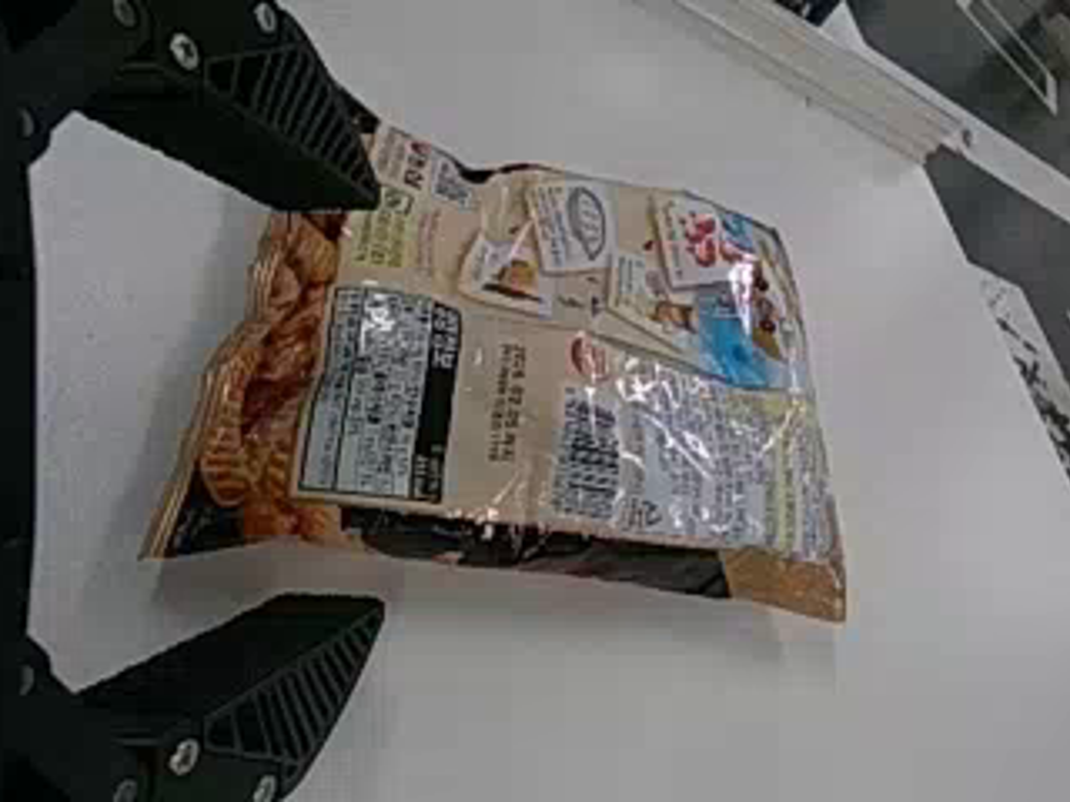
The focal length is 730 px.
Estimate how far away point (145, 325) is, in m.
0.203
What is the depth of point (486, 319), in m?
0.217
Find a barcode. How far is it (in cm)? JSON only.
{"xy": [586, 479], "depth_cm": 20.9}
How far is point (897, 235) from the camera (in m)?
0.529
